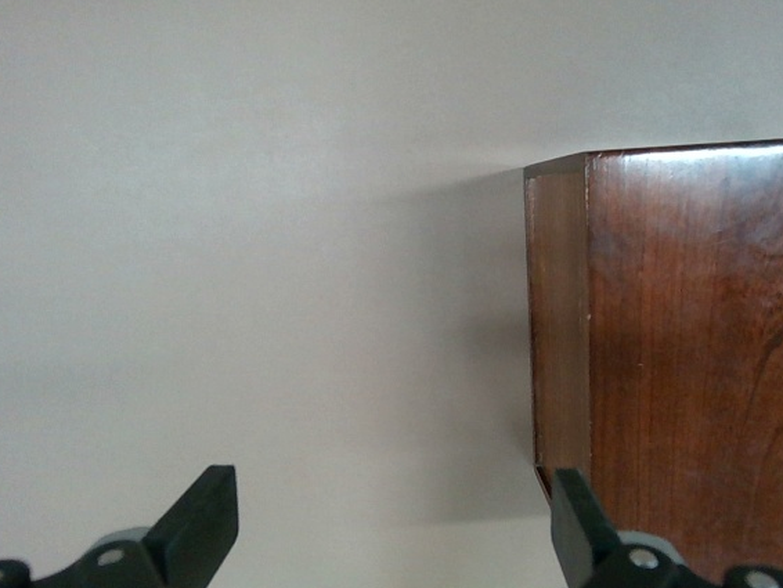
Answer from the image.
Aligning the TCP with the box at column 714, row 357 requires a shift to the right.
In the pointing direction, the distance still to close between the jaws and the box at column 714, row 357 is 8.8 in.
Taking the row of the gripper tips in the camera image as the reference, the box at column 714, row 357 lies above it.
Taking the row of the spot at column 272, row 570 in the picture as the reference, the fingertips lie above it.
